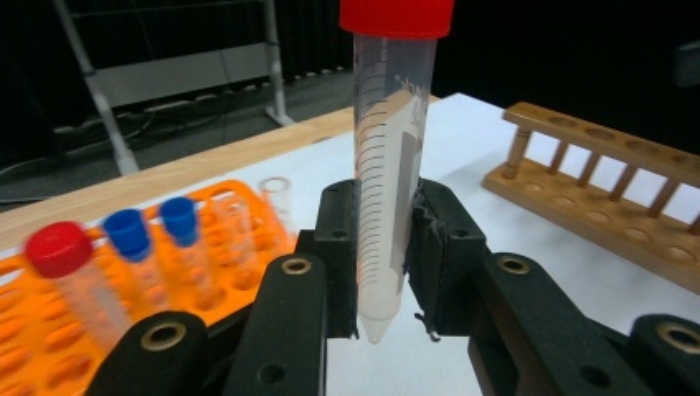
<question>I'm trying to tell which is farther from the camera, the surface at (122, 51) or the surface at (88, 292). Format: JSON</question>
<answer>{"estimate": "surface at (122, 51)"}</answer>
<question>Please determine how far apart the surface at (203, 30) and the surface at (278, 81) are. I need it in centimeters. Format: JSON</question>
<answer>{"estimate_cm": 47}</answer>
<question>Are the camera and the surface at (198, 58) separated by more than 80 cm? Format: JSON</question>
<answer>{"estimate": true}</answer>
<question>Can you see whether the surface at (121, 93) or the surface at (203, 30) is farther from the camera? Format: JSON</question>
<answer>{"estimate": "surface at (203, 30)"}</answer>
<question>What's the camera depth reading for the surface at (71, 55)? I need it in centimeters. Format: JSON</question>
<answer>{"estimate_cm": 162}</answer>
<question>I need the actual distance from the surface at (121, 93) to the surface at (71, 55), not the on-screen one. I need it in centimeters. Format: JSON</question>
<answer>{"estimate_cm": 45}</answer>
